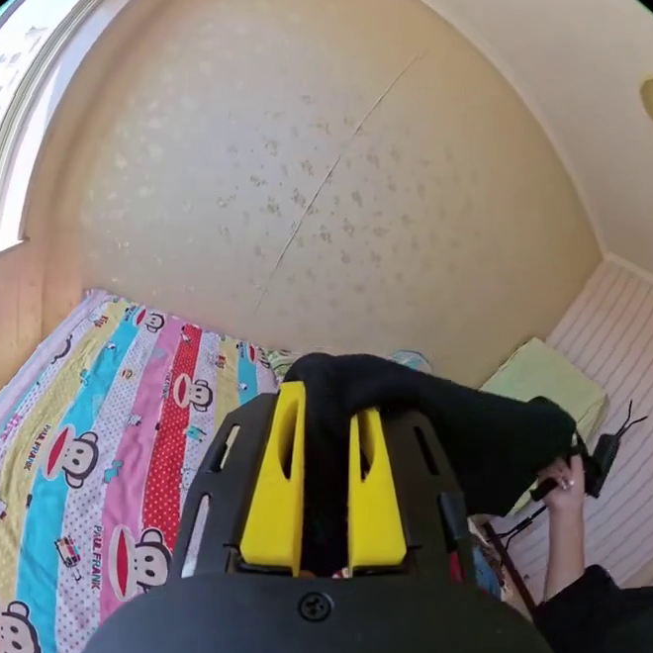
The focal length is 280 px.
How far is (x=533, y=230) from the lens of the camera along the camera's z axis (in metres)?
1.852

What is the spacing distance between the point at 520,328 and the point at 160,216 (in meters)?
2.956

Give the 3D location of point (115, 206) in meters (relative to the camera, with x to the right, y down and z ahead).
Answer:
(-1.137, -0.727, 1.236)

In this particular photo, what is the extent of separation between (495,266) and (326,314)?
135.8cm

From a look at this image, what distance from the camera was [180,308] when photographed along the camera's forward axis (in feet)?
5.175

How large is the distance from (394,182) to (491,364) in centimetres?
192.1

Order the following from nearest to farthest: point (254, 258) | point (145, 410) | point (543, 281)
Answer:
point (145, 410) < point (254, 258) < point (543, 281)

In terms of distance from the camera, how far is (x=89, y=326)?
1088 millimetres

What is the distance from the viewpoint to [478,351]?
2.313 metres

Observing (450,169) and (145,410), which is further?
(450,169)

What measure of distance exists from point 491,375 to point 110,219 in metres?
3.311

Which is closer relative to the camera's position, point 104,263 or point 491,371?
point 104,263

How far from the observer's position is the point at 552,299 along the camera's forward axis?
87.59 inches

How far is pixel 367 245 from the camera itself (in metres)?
1.688

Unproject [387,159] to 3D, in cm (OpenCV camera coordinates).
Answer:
(33.7, -97.3, 147.4)

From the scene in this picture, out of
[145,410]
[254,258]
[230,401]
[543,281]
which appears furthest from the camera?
[543,281]

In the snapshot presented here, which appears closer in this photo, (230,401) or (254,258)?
(230,401)

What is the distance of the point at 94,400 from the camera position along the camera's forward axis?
800mm

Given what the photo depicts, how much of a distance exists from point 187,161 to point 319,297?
1.098 meters

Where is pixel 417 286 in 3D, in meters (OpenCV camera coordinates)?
(0.617, -0.290, 1.883)

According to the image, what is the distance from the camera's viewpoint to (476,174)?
159.1cm

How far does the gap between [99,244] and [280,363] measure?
131.4 cm

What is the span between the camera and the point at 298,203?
149.8 cm
